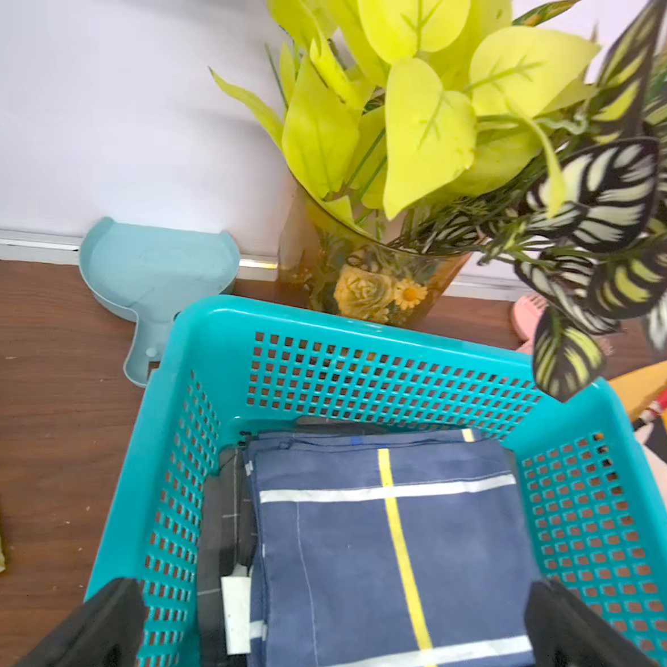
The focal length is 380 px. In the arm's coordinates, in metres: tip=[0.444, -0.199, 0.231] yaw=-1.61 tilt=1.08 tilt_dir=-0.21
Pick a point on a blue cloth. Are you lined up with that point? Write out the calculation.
Blue cloth: pixel (330, 591)
Spot straight below the gripper: (251, 602)
Gap right in the picture ~ 0.051 m
Gap up in the picture ~ 0.006 m
Picture right, in the arm's axes = (cos(yaw), sin(yaw)) = (cos(-1.61), sin(-1.61)) = (-0.039, -0.999)
Picture up, in the arm's axes = (-sin(yaw), cos(yaw)) = (0.999, -0.039)
Move = gap right * picture right + gap up * picture up = 0.051 * (-0.039, -0.999) + 0.006 * (0.999, -0.039) = (0.004, -0.051) m
Target = tip + move = (0.444, -0.199) + (0.004, -0.051) = (0.448, -0.250) m
Length of the move = sqrt(0.004**2 + (-0.051)**2) = 0.051 m
Lined up (within 0.02 m)? 0.051 >= 0.02, so no
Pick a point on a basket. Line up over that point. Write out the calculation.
Basket: pixel (262, 363)
Spot straight below the gripper: (251, 602)
Gap right in the picture ~ -0.012 m (measured in the arm's xy plane; from this camera angle, the point appears right of the landing spot)
Gap up in the picture ~ 0.141 m
Picture right, in the arm's axes = (cos(yaw), sin(yaw)) = (cos(-1.61), sin(-1.61)) = (-0.039, -0.999)
Picture up, in the arm's axes = (-sin(yaw), cos(yaw)) = (0.999, -0.039)
Move = gap right * picture right + gap up * picture up = -0.012 * (-0.039, -0.999) + 0.141 * (0.999, -0.039) = (0.141, 0.006) m
Target = tip + move = (0.444, -0.199) + (0.141, 0.006) = (0.585, -0.193) m
Length of the move = sqrt(0.141**2 + 0.006**2) = 0.141 m
Lined up already (within 0.02 m)? 0.141 >= 0.02, so no
